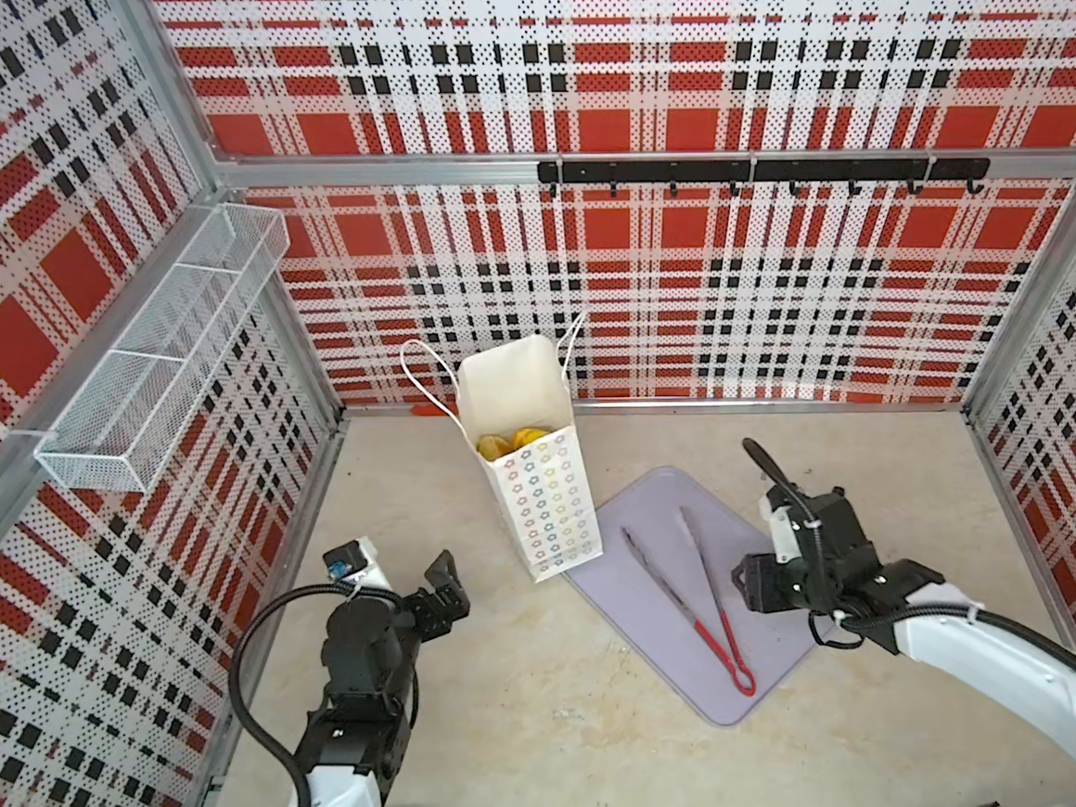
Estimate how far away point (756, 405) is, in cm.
130.7
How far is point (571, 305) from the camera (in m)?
1.127
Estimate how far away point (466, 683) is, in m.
0.921
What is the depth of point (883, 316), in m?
1.147
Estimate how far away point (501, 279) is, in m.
1.079
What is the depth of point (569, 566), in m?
0.995
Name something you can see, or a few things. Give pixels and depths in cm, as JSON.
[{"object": "large spiral fake bread", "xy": [494, 446], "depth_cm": 97.5}]
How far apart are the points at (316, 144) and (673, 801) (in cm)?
95.9
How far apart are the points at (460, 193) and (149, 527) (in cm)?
58.8
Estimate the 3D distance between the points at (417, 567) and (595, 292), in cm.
56.9
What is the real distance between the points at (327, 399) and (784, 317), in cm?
81.7
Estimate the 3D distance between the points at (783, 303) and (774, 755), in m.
0.697
